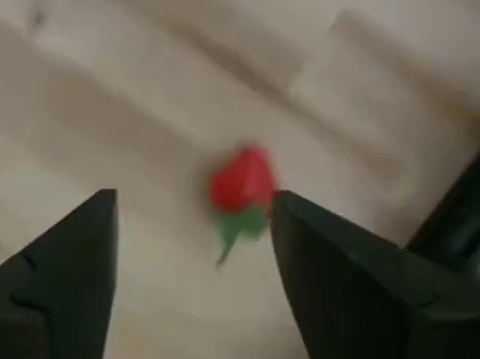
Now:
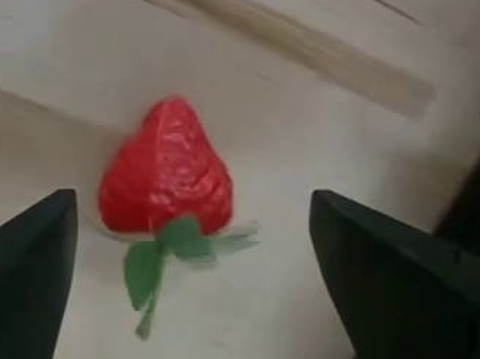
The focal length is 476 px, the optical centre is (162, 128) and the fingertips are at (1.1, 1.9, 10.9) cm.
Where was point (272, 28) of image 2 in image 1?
[317, 118]
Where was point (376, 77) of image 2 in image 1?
[372, 156]
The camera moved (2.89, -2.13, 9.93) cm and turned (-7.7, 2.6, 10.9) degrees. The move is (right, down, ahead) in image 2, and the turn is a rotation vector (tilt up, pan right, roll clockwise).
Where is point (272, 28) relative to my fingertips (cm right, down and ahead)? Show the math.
In image 1: (317, 118)
Lens distortion: small
With the camera's turn undone = (317, 118) rotated by (7.7, -2.6, -10.9) degrees = (285, 27)
Shift in x = 285 − 272 = 13 px
Pixels from centre = 285 − 162 = 123 px
Depth = (focal length × move right − pixels from centre × move ahead) ÷ shift = (476 × 2.89 − 123 × 9.93) ÷ 13 = (1375.64 − 1221.39) ÷ 13 = 154.25 ÷ 13 = 11.9 cm
Right of the camera = (x − centre x) × depth ÷ focal length = (272 − 162) × 11.9 ÷ 476 = 2.8 cm
Down from the camera = (y − centre y) × depth ÷ focal length = (28 − 128) × 11.9 ÷ 476 = -2.5 cm
From the fingertips = (right, down, depth) − fingertips = (2.8, -2.5, 11.9) − (1.1, 1.9, 10.9) = (1.7, -4.4, 1.0) cm
Between the fingers? no
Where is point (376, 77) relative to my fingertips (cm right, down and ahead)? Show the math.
In image 1: (372, 156)
Lens distortion: small
With the camera's turn undone = (372, 156) rotated by (7.7, -2.6, -10.9) degrees = (344, 55)
Shift in x = 344 − 376 = -32 px
Pixels from centre = 344 − 162 = 182 px
Depth = (focal length × move right − pixels from centre × move ahead) ÷ shift = (476 × 2.89 − 182 × 9.93) ÷ (-32) = (1375.64 − 1807.26) ÷ (-32) = -431.62 ÷ (-32) = 13.5 cm
Right of the camera = (x − centre x) × depth ÷ focal length = (376 − 162) × 13.5 ÷ 476 = 6.1 cm
Down from the camera = (y − centre y) × depth ÷ focal length = (77 − 128) × 13.5 ÷ 476 = -1.4 cm
From the fingertips = (right, down, depth) − fingertips = (6.1, -1.4, 13.5) − (1.1, 1.9, 10.9) = (5.0, -3.3, 2.6) cm
Between the fingers? no
